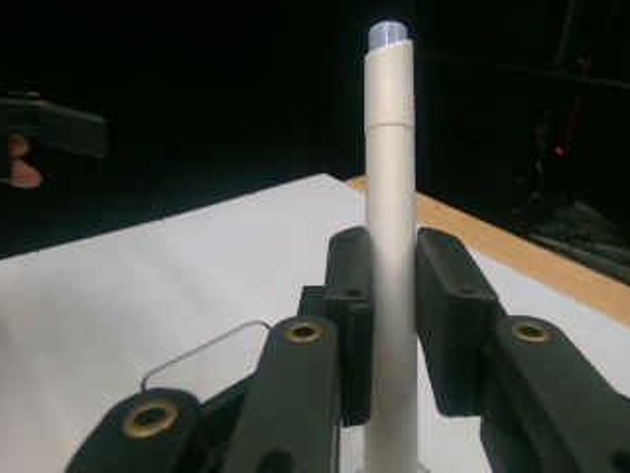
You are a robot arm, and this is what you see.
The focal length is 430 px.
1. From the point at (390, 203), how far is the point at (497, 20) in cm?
around 160.1 centimetres
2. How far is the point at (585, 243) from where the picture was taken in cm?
around 176.2 centimetres
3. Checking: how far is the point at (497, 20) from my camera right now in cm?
around 138.7 centimetres
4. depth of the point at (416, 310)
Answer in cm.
around 9.0 centimetres
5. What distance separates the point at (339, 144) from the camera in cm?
around 146.5 centimetres
